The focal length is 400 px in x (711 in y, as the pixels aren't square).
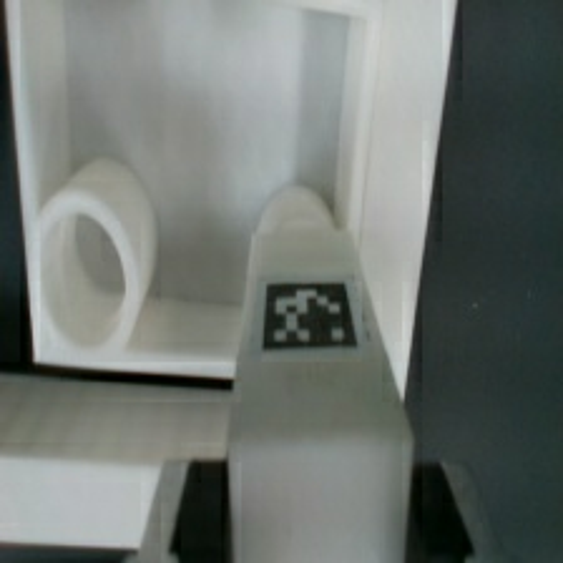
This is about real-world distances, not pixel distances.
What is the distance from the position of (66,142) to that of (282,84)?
75 millimetres

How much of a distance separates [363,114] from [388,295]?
0.035 metres

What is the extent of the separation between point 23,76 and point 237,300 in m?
0.079

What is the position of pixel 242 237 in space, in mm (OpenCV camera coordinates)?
(-16, -8, 150)

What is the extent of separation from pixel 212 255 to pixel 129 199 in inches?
1.25

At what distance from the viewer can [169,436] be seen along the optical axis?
0.148 metres

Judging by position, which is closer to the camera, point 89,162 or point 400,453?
point 400,453

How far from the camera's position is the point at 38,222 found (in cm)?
11.8

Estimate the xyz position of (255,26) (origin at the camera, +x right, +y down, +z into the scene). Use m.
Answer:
(-0.010, -0.048, 0.135)

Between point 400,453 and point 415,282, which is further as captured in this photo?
point 415,282

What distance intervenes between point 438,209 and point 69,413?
0.148 meters

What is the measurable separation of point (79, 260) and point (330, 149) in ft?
0.309

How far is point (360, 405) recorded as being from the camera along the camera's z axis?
0.224 feet

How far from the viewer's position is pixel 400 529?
68 millimetres

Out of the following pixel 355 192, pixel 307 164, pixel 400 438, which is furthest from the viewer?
pixel 307 164

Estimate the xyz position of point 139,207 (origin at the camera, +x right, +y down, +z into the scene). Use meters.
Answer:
(-0.050, -0.013, 0.137)

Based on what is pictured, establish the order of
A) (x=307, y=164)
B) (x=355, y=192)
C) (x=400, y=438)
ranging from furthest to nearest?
1. (x=307, y=164)
2. (x=355, y=192)
3. (x=400, y=438)

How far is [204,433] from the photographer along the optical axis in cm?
15.1

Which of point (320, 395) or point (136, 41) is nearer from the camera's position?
point (320, 395)

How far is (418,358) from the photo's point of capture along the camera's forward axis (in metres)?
0.169

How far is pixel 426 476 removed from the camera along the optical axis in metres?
0.079

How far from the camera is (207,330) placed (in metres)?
0.146

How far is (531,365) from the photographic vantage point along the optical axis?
17.4 cm
